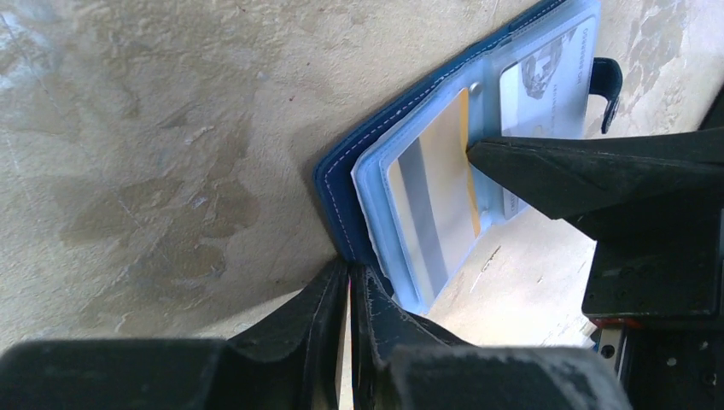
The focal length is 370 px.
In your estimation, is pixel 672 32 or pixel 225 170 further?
pixel 672 32

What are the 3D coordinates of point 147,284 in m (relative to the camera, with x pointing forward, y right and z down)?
(0.106, -0.064, 0.022)

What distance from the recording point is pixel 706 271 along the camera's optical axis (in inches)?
4.91

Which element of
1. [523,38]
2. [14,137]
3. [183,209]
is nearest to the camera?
[14,137]

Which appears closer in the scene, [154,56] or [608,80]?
[154,56]

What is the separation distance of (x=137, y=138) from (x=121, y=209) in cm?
1.9

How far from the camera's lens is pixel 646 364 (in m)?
0.14

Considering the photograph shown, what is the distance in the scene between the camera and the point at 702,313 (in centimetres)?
11.9

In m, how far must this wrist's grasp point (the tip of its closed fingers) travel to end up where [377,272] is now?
0.01

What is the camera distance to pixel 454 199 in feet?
0.54

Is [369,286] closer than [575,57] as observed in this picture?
Yes

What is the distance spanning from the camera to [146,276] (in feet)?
0.34

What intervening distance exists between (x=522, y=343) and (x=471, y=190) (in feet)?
0.89

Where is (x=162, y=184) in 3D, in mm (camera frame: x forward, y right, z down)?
(96, -54, -6)

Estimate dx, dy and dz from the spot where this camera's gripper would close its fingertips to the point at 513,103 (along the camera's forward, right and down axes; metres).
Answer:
(0.003, 0.068, -0.067)

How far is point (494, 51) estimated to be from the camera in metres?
0.14

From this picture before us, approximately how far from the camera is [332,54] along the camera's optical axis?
108 millimetres

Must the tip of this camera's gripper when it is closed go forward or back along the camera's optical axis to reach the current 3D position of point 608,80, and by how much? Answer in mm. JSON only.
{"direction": "forward", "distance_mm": 35}

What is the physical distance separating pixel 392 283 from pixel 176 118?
0.10 meters

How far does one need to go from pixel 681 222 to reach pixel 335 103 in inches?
5.44

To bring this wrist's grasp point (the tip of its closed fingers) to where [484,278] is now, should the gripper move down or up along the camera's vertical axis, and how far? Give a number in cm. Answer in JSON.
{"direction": "down", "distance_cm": 2.3}

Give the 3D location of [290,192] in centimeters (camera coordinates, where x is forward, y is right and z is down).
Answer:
(12.1, -2.5, -0.5)

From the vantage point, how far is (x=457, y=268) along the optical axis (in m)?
0.19

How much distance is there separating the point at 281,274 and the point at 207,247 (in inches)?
1.23

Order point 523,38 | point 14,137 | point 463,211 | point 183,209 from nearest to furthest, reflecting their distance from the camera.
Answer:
point 14,137, point 183,209, point 523,38, point 463,211

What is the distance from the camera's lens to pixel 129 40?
0.08 m

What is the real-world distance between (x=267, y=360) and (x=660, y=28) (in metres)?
0.31
